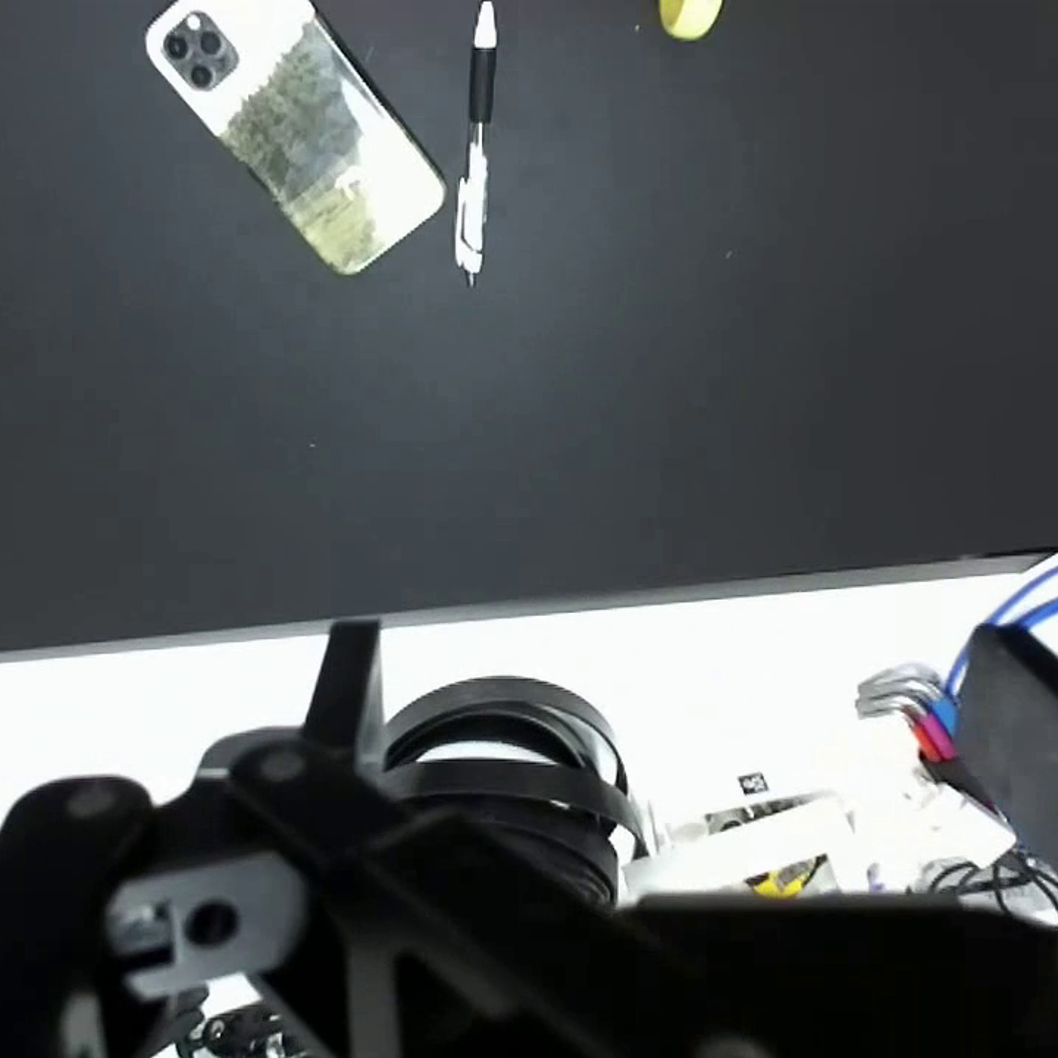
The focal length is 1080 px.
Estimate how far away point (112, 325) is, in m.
0.581
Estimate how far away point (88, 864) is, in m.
0.097
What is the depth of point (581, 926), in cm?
8.4
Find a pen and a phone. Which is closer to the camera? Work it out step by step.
Pen: pixel (468, 232), depth ≈ 56.8 cm
Phone: pixel (259, 71), depth ≈ 51.1 cm
Depths: 51.1 < 56.8
Answer: phone
